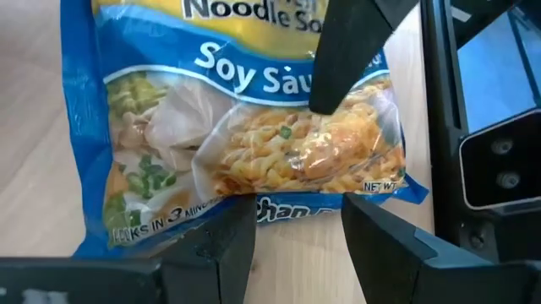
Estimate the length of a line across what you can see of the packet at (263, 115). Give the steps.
True span ~ 12.6 cm
Edge pixels: (70, 129), (395, 107)
Span in pixels = sqrt((395 - 70)**2 + (129 - 107)**2) = 326 px
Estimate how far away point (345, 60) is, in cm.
8.6
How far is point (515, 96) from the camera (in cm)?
183.6
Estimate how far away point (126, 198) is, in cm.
8.8
